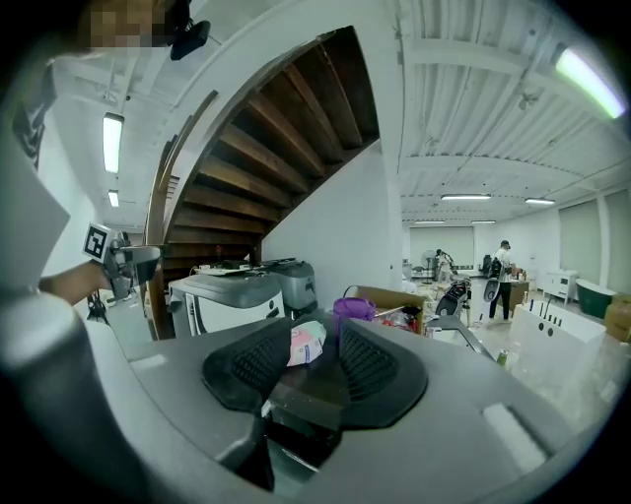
**Question:** What's the difference between how far the point at <367, 146> is and how far the point at <316, 137> is from the camera in meters? No need to be exact.
**Answer:** Around 0.3 m, I think.

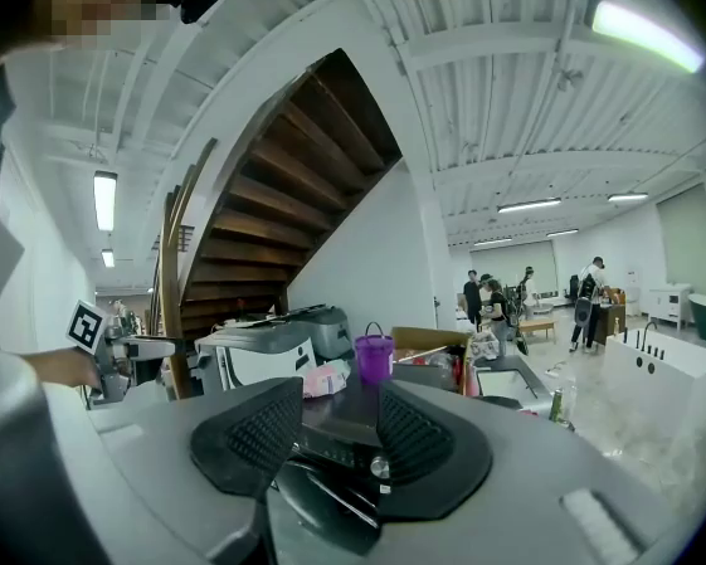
**Question:** What's the difference between how far the point at <295, 175> is and how far the point at <319, 400> is from the camera in meters? No need to be exact.
**Answer:** Around 0.6 m, I think.

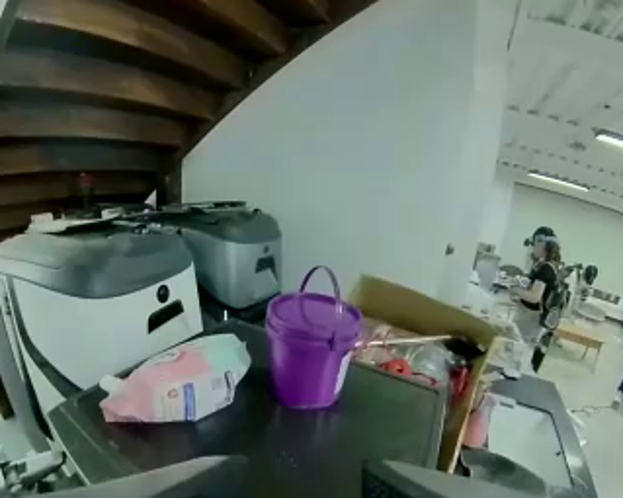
**Question:** What's the difference between how far the point at <149, 133> is and how far the point at <155, 456> is from the camera in meters? No need to be exact.
**Answer:** Around 1.2 m, I think.

